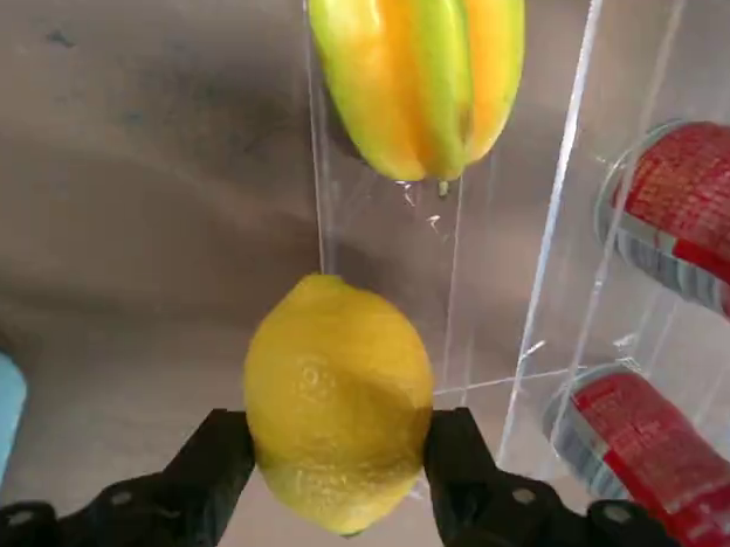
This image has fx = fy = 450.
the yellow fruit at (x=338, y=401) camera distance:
0.115m
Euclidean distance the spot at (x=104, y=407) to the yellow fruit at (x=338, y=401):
0.190m
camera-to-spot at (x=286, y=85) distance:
0.189m
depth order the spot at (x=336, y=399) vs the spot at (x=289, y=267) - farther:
the spot at (x=289, y=267)
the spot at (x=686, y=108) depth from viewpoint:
0.236m
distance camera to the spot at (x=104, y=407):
0.244m
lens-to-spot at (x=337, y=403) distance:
0.115m
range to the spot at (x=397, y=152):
0.164m
